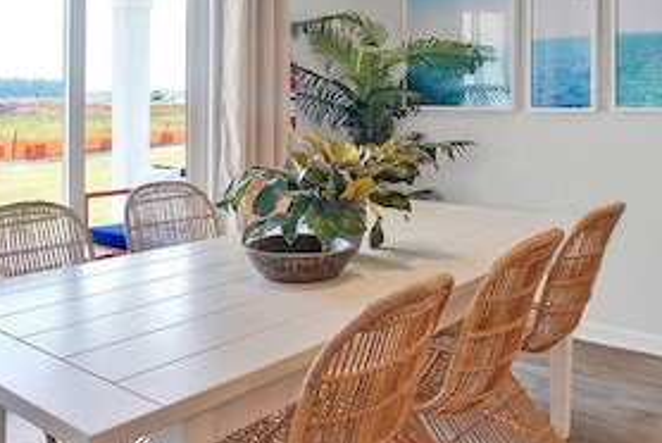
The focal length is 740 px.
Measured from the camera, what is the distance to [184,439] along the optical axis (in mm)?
1311

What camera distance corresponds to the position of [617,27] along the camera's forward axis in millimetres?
3492

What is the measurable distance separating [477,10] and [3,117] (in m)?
2.46

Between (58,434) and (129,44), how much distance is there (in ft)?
8.58

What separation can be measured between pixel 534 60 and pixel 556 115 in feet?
1.01

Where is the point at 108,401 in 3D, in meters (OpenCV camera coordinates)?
(-0.36, 0.29, 1.26)

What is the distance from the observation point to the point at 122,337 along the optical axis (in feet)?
5.12

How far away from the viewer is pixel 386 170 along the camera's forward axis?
2.07m

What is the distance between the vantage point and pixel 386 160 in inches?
82.3

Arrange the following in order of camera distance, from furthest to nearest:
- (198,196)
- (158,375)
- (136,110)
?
(136,110) > (198,196) > (158,375)

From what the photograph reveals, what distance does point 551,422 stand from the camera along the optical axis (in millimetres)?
2782

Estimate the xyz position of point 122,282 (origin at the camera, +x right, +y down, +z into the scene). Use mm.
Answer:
(-550, 151, 1978)

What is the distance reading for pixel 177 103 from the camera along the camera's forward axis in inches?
147

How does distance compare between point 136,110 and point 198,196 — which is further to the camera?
point 136,110

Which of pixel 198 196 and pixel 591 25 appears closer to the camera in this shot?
pixel 198 196

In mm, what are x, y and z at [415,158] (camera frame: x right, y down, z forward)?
(246, -192, 2158)

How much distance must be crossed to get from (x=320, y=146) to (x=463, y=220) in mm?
996

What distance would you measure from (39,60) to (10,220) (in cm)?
116

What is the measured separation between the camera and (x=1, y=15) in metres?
2.93

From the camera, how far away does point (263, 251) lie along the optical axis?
197 centimetres

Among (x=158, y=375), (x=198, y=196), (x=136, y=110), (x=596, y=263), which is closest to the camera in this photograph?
(x=158, y=375)

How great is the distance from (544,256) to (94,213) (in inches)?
88.3
